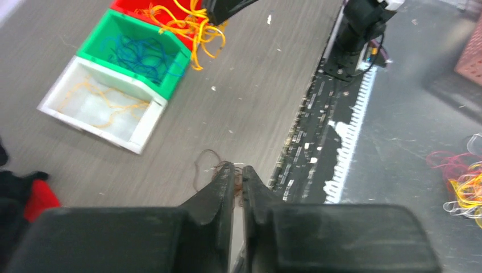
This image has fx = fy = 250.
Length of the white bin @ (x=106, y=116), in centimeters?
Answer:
18.9 cm.
